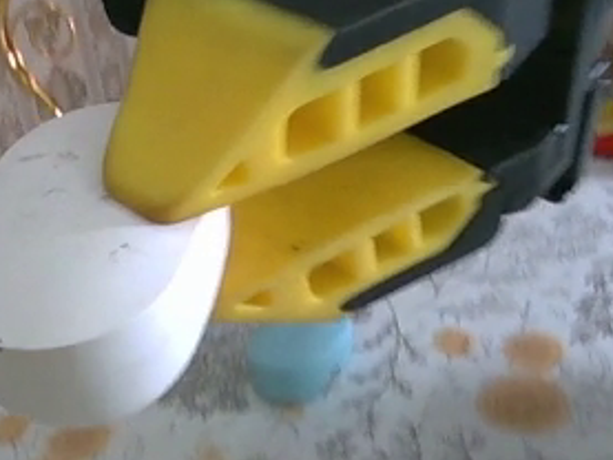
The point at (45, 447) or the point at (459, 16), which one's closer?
The point at (459, 16) is nearer the lens.

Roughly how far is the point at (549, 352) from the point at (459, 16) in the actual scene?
It's about 12.5 inches.

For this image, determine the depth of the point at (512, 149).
Maybe 6.7 inches.

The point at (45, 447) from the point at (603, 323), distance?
Roughly 11.0 inches.

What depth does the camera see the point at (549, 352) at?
The depth is 16.7 inches.

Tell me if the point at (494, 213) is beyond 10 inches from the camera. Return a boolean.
False

